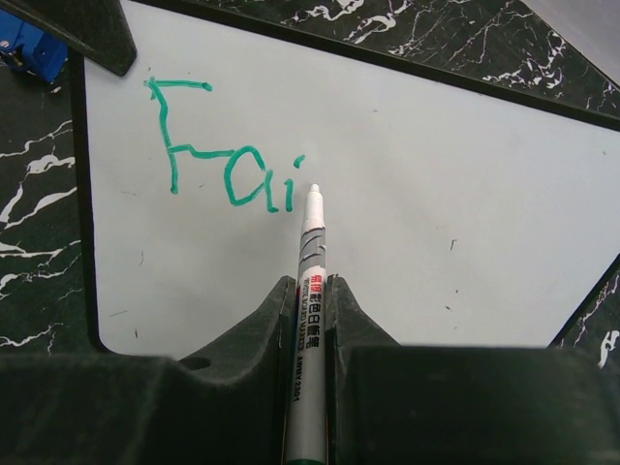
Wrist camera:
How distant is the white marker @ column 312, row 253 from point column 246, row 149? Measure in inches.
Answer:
2.7 inches
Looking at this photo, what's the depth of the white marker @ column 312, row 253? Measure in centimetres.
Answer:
15.5 centimetres
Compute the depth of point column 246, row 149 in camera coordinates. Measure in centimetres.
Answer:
19.7 centimetres
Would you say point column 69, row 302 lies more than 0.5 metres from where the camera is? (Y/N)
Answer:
N
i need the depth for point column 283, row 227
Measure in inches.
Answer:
8.6 inches
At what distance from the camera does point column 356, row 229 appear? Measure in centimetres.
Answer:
22.1 centimetres
